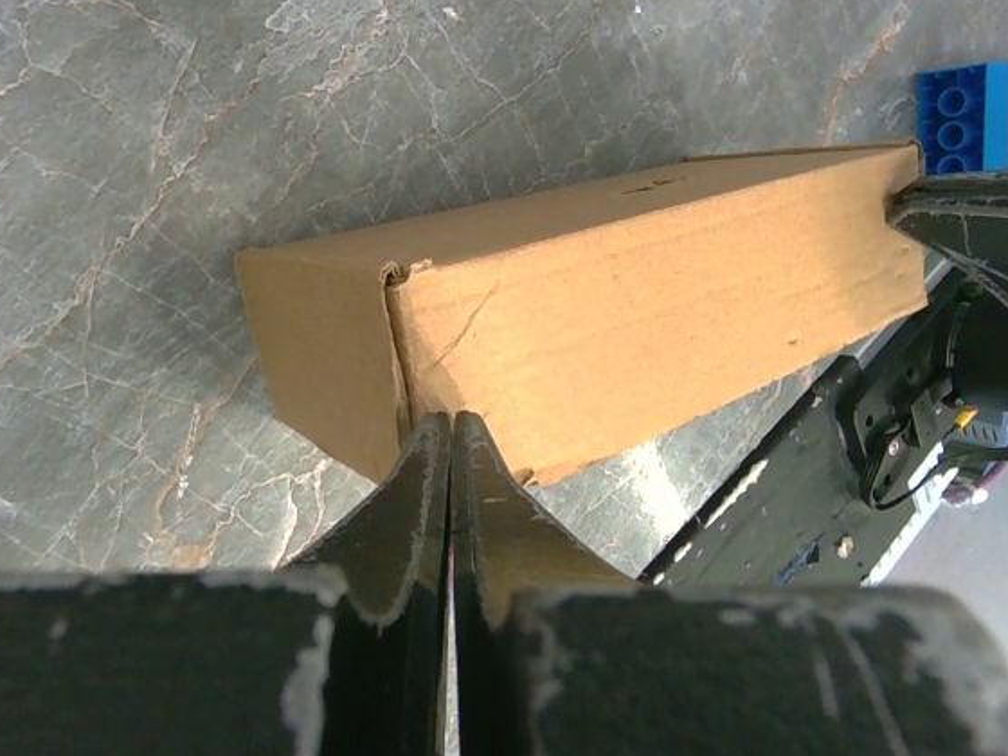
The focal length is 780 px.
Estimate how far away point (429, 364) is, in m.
0.146
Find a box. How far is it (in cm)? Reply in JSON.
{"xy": [584, 310], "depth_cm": 16.3}
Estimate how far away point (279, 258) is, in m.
0.186
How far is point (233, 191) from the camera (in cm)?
21.4
